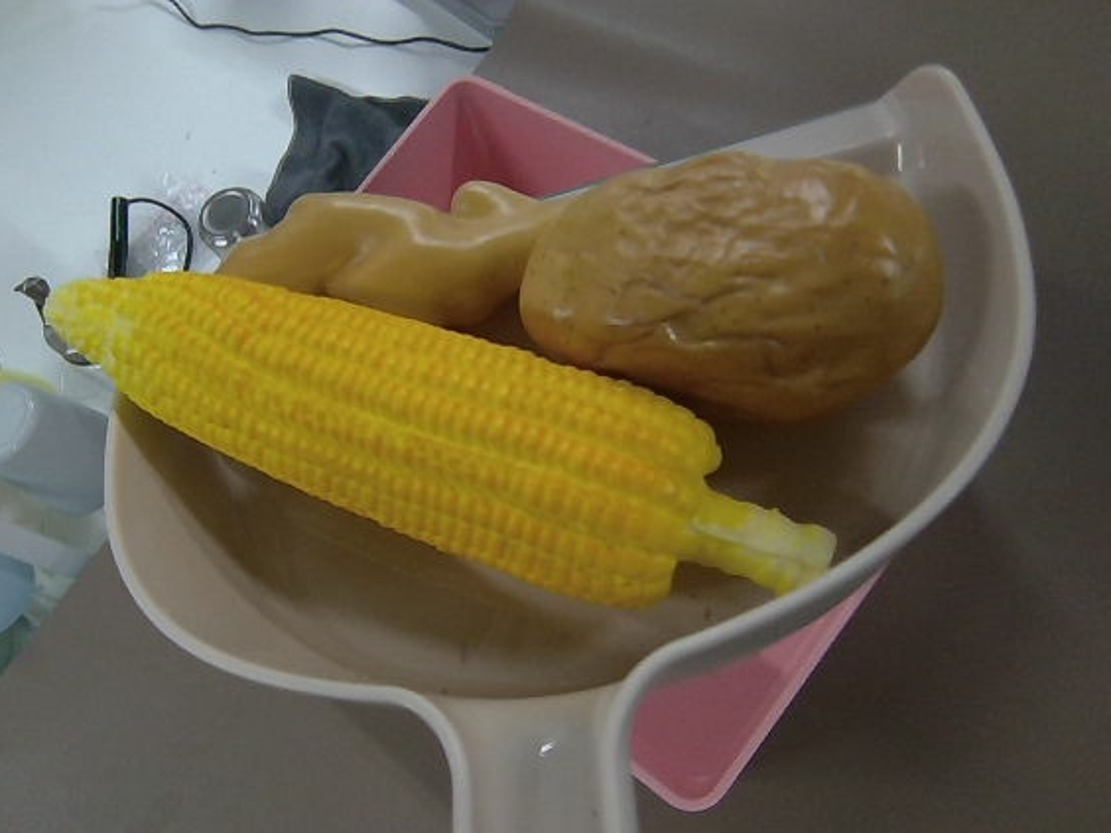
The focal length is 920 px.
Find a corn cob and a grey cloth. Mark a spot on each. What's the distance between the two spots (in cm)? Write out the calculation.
Corn cob: pixel (422, 444), depth ~ 16.8 cm
Grey cloth: pixel (333, 121), depth ~ 75.8 cm
Offset in the image plane ~ 30.9 cm
Depth offset = 75.8 - 16.8 = 59.0 cm
Straight-line distance = sqrt(offset in the image plane**2 + depth offset**2) = sqrt(30.9**2 + 59.0**2) = 66.6 cm
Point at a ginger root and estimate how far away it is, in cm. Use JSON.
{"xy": [392, 255], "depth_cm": 19.4}
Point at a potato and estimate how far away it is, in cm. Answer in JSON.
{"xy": [735, 284], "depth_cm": 16.2}
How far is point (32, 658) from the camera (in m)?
0.561
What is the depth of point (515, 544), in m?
0.170
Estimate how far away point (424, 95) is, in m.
0.771
